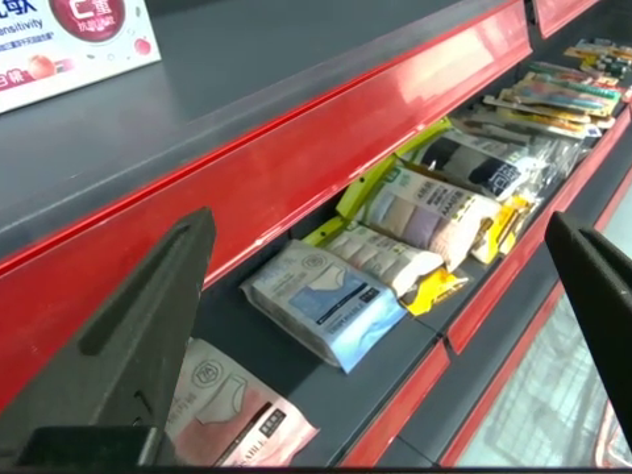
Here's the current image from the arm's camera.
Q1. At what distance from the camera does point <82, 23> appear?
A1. 7.6 inches

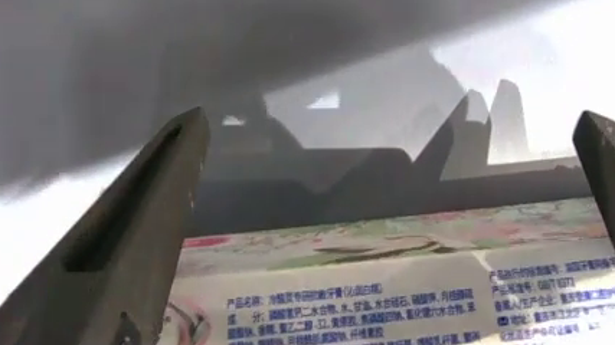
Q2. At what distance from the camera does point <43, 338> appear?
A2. 2.8 inches

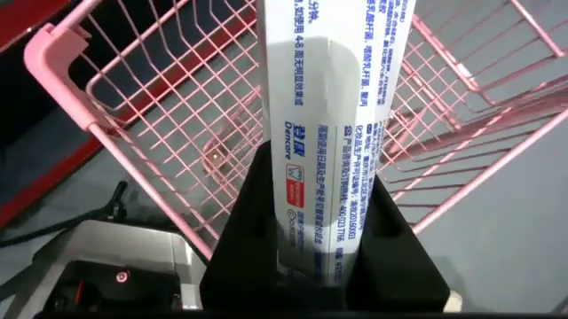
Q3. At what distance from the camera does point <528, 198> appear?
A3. 40.6 inches

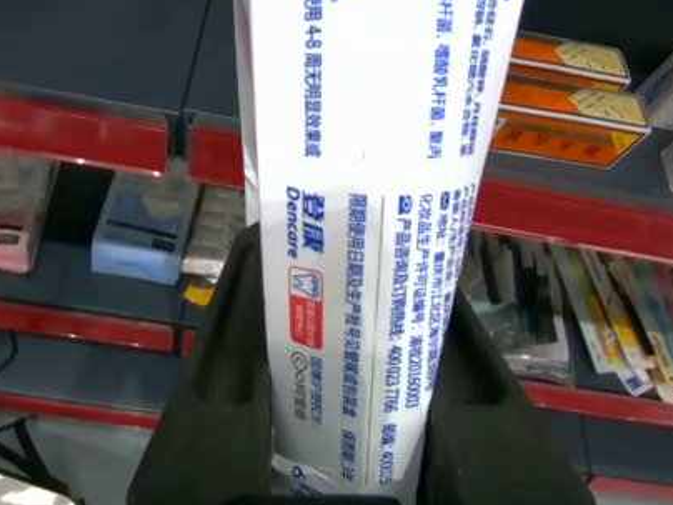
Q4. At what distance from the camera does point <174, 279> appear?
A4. 28.6 inches

